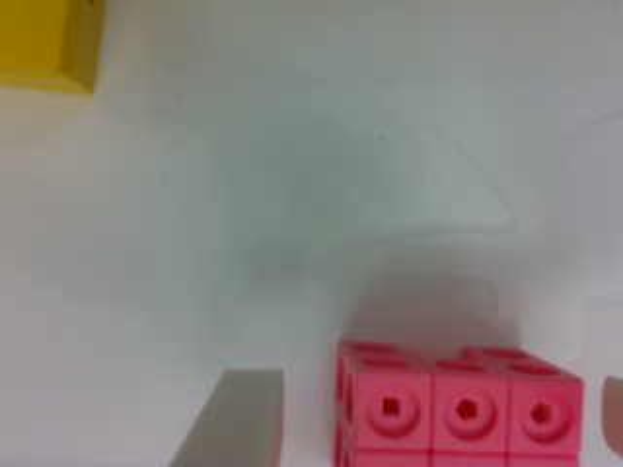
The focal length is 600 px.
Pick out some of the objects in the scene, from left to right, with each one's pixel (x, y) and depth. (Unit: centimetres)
yellow block: [43, 43], 15.8 cm
pink cube block: [384, 394], 15.4 cm
pink cube block: [470, 397], 15.3 cm
pink cube block: [491, 355], 18.1 cm
pink cube block: [546, 399], 15.4 cm

